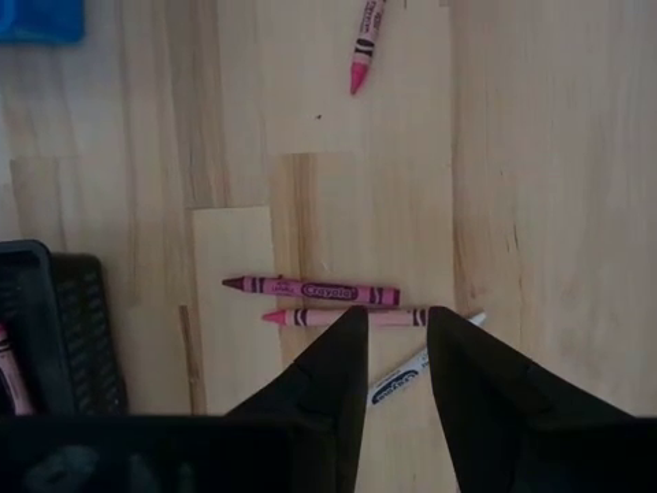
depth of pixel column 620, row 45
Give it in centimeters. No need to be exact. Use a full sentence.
The camera is separated from pixel column 620, row 45 by 20 centimeters.

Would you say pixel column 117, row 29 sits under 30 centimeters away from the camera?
yep

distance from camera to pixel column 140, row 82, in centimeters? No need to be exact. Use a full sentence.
Measured from the camera, pixel column 140, row 82 is 23 centimeters away.

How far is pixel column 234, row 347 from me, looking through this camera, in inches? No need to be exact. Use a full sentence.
Looking through the camera, pixel column 234, row 347 is about 10 inches away.

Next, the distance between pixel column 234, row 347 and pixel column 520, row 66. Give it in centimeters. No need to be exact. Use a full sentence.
Measured in 3D, the distance from pixel column 234, row 347 to pixel column 520, row 66 is 20 centimeters.

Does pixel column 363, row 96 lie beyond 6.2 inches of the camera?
yep

